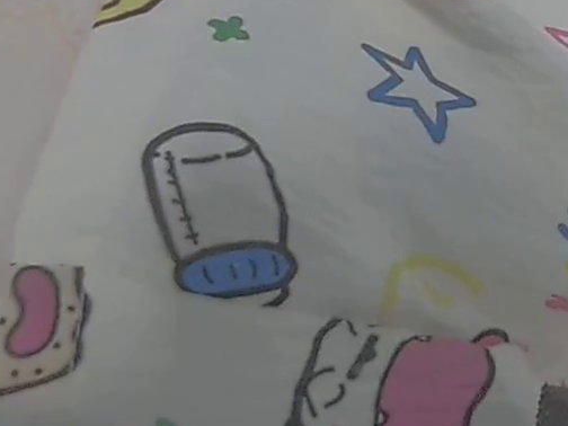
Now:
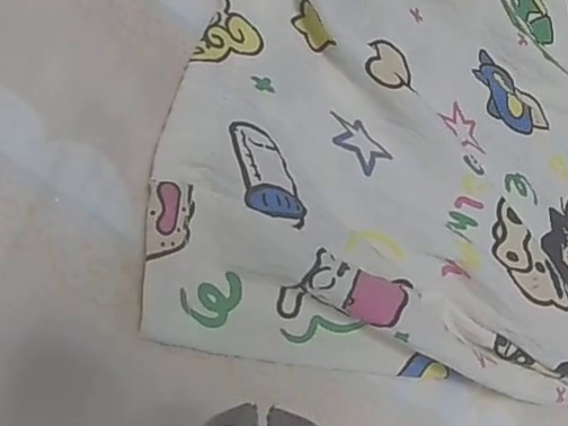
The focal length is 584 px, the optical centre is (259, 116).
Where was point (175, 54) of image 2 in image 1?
[57, 22]
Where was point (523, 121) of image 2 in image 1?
out of view
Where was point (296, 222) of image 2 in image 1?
[274, 296]
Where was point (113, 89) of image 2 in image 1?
out of view
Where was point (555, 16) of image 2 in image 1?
out of view
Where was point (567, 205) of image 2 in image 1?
out of view
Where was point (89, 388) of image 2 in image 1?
out of view
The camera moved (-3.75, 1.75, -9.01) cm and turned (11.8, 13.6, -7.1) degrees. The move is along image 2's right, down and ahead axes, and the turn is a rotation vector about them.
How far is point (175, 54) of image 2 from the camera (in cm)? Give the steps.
Match in image 1: (57, 22)
Lens distortion: too large to triangulate
Depth: about 18.9 cm
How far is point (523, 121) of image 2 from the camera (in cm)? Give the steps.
Match in image 1: out of view, so can't triangulate
Depth: about 28.0 cm
